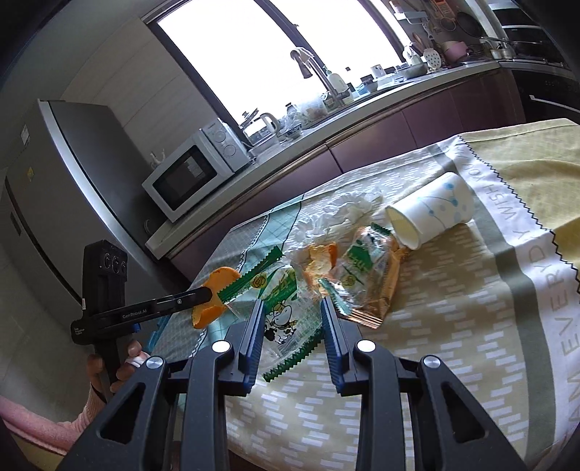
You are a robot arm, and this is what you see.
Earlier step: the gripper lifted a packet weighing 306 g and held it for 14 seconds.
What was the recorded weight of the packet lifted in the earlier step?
The recorded weight of the packet was 306 g.
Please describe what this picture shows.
A tilted view of a kitchen shows a black gripper over a table with a patterned cloth, on which lie plastic wrappers and a white roll or cup-like item, with a counter, a microwave and a window behind.
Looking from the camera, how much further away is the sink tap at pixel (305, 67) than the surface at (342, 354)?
70.3 cm
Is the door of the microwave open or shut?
Shut.
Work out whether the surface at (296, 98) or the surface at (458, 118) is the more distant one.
the surface at (296, 98)
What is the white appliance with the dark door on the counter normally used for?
Heating food.
